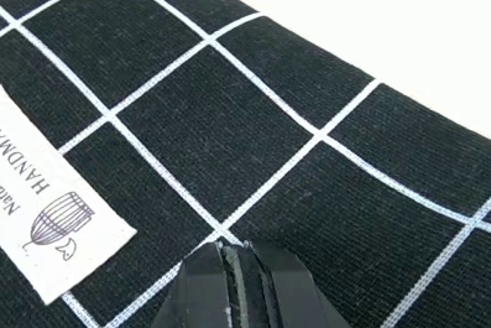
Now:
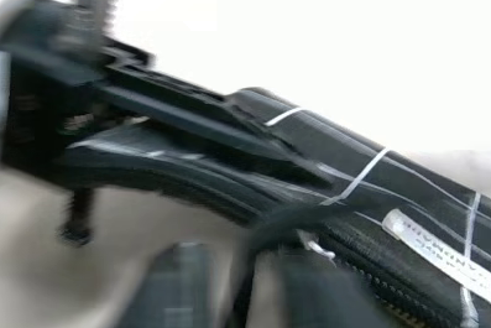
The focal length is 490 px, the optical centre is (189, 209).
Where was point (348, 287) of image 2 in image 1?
on the gripper
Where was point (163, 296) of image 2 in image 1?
on the gripper
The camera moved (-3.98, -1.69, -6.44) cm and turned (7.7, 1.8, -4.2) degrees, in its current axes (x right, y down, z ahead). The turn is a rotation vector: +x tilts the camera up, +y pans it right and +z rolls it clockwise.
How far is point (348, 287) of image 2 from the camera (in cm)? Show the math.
Match in image 1: it moves with the camera, so can't triangulate
Depth by eye: about 7.6 cm
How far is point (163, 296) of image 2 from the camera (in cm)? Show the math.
Match in image 1: it moves with the camera, so can't triangulate
Depth by eye: about 7.3 cm
